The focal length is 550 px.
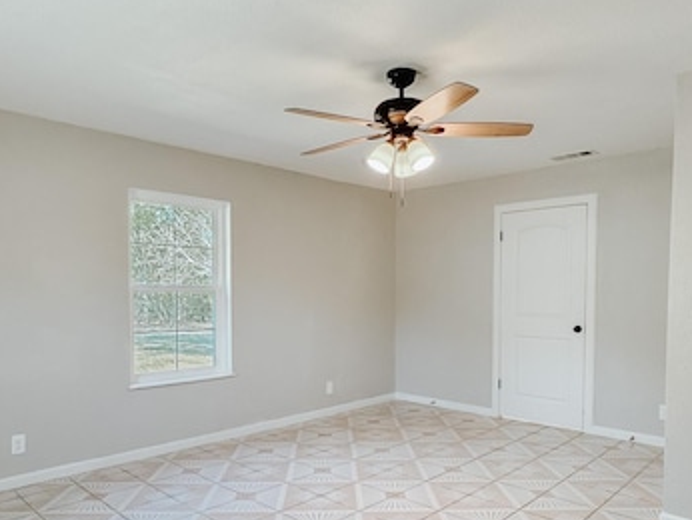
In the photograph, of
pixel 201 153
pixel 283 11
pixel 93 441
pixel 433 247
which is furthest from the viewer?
pixel 433 247

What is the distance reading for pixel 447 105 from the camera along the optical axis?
2.50m

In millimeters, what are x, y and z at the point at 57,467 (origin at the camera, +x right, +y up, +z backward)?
(-1954, -1411, -3596)

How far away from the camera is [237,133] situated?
159 inches

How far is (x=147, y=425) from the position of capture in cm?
407

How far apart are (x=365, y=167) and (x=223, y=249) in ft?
4.73

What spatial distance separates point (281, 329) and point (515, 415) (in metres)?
2.43

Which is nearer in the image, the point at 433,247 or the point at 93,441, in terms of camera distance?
the point at 93,441

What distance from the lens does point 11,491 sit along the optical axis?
335 cm

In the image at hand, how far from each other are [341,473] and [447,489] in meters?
0.75

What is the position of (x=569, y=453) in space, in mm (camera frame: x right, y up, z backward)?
(1746, -1529, -4176)

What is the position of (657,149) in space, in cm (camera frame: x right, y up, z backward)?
(248, 85, -455)

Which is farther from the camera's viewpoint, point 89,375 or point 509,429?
point 509,429

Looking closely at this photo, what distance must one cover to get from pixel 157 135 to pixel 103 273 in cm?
106

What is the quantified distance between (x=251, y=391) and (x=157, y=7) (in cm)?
325

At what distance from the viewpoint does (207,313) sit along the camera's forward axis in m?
4.64

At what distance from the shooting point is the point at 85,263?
3.85m

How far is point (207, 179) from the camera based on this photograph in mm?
4601

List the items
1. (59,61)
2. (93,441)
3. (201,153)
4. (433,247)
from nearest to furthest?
(59,61)
(93,441)
(201,153)
(433,247)

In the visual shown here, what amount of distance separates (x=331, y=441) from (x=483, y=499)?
1.62 metres

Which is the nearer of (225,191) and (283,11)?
(283,11)

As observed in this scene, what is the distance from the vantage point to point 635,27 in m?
2.50

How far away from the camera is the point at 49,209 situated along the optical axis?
12.2ft
